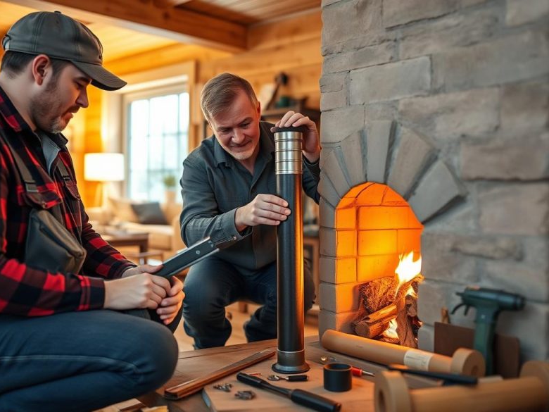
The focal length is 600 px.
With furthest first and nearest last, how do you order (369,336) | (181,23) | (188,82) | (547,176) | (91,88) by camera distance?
(91,88)
(188,82)
(181,23)
(369,336)
(547,176)

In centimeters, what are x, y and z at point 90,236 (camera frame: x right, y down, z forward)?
(-60, 10, 194)

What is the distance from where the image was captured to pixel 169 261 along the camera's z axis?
5.64 feet

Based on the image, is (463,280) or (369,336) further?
(369,336)

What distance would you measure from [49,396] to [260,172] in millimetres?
1141

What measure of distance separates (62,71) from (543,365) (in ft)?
4.65

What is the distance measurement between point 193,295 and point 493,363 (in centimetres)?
112

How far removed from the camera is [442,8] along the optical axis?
1.68 metres

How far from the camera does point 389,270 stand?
7.60 feet

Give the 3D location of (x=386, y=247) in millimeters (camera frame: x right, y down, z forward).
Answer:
(421, 157, 2279)

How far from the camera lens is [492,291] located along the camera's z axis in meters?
1.52

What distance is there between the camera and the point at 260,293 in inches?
92.2

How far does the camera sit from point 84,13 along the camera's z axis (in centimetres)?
416

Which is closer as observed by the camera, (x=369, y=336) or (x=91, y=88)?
(x=369, y=336)

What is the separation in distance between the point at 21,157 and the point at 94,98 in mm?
6438

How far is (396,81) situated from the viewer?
1.81 meters

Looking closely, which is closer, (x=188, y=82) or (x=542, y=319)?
(x=542, y=319)

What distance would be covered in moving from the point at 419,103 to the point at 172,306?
0.91 m

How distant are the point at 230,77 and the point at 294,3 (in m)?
2.84

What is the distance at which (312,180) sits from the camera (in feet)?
7.73

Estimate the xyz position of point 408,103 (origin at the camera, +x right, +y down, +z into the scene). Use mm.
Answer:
(393, -302, 1774)

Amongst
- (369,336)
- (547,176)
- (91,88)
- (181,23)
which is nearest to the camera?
(547,176)

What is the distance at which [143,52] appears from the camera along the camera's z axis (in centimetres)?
674
